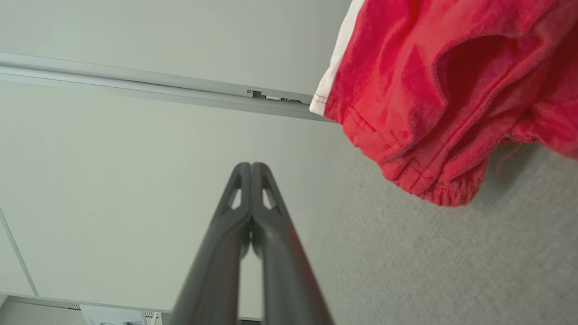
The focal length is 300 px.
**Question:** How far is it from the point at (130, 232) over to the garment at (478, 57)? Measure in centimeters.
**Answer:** 107.1

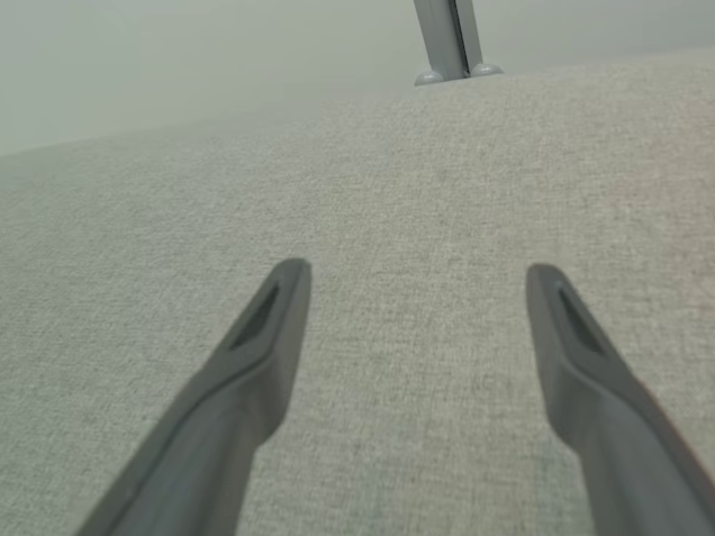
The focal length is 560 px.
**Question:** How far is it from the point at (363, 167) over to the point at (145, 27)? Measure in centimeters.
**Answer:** 61.2

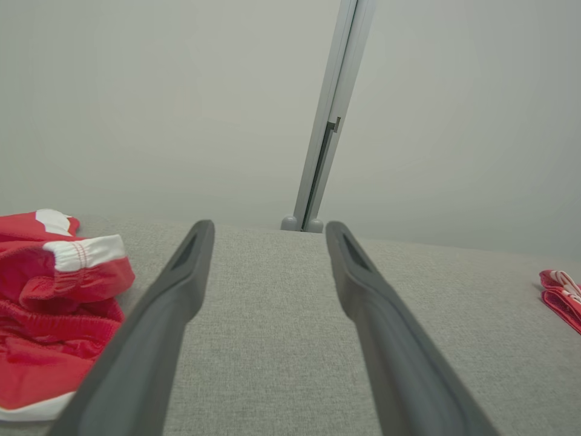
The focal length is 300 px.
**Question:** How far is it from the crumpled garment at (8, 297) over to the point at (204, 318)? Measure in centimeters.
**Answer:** 14.2

